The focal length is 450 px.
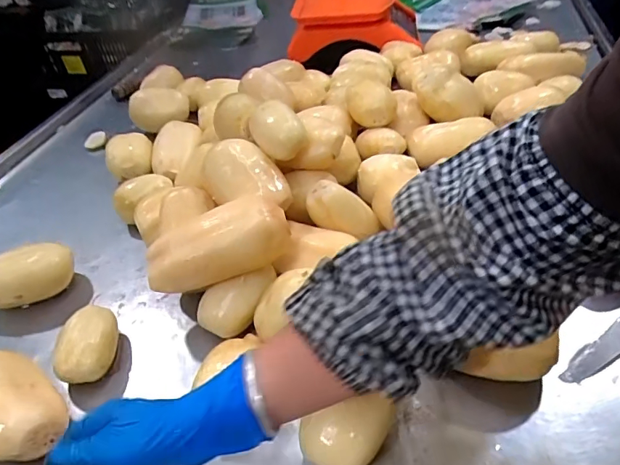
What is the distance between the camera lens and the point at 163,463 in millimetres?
323

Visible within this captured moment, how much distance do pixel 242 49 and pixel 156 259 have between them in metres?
0.96

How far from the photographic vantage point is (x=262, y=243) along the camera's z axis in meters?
0.49

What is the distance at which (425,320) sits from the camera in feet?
0.93

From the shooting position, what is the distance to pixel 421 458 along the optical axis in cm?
40.2

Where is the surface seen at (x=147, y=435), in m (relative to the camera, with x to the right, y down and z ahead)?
(-0.114, 0.142, 0.318)

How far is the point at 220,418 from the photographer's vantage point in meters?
0.32

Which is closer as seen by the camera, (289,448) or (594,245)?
(594,245)

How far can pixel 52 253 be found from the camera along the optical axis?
57.8 centimetres

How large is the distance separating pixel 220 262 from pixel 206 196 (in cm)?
10.7

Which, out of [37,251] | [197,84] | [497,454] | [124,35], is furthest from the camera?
[124,35]

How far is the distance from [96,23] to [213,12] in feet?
1.72

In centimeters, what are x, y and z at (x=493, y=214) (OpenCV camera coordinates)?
(10.5, -1.0, 26.1)

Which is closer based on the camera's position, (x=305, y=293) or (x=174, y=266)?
(x=305, y=293)

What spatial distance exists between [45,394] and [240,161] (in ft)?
1.04

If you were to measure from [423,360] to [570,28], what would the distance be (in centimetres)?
115.6

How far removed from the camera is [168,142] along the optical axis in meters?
0.77

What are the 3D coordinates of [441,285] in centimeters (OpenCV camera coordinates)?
(8.4, 3.4, 29.0)

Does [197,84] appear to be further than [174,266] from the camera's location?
Yes

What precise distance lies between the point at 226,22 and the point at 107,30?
0.49 m

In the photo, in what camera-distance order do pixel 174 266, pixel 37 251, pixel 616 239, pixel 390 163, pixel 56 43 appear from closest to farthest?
1. pixel 616 239
2. pixel 174 266
3. pixel 37 251
4. pixel 390 163
5. pixel 56 43

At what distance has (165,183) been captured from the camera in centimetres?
68.8

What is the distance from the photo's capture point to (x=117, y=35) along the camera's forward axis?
1.56 m
